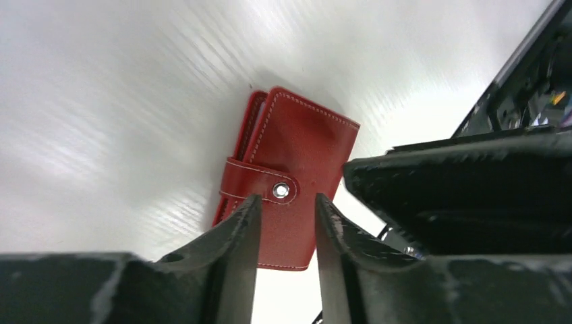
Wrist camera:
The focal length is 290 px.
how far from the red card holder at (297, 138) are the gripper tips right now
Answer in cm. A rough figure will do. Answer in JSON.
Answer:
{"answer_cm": 4}
